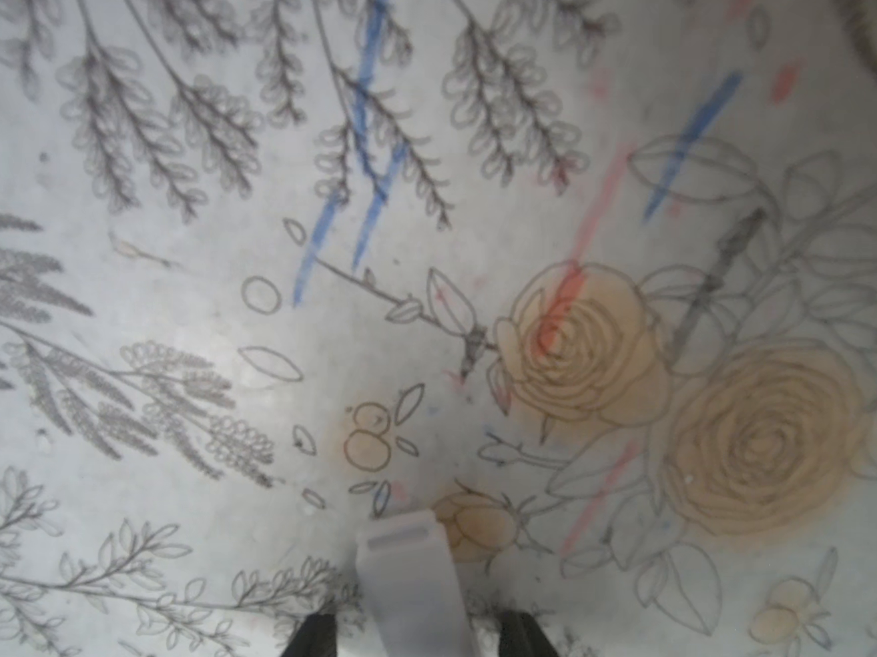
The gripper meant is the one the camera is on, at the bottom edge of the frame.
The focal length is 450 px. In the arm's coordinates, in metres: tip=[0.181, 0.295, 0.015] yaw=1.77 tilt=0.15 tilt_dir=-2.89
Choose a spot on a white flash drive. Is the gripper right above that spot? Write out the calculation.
White flash drive: pixel (426, 653)
Going straight down, the gripper lands at: (420, 637)
Gap right in the image ~ 0.001 m
Gap up in the image ~ 0.002 m
Image right, in the arm's axes = (cos(yaw), sin(yaw)) = (cos(1.77), sin(1.77)) = (-0.198, 0.980)
Image up, in the arm's axes = (-sin(yaw), cos(yaw)) = (-0.980, -0.198)
Move = gap right * image right + gap up * image up = 0.001 * (-0.198, 0.980) + 0.002 * (-0.980, -0.198) = (-0.002, 0.001) m
New position = tip + move = (0.181, 0.295) + (-0.002, 0.001) = (0.179, 0.296) m
Distance to move = sqrt((-0.002)**2 + 0.001**2) = 0.002 m
Lined up (within 0.02 m)? 0.002 < 0.02, so yes
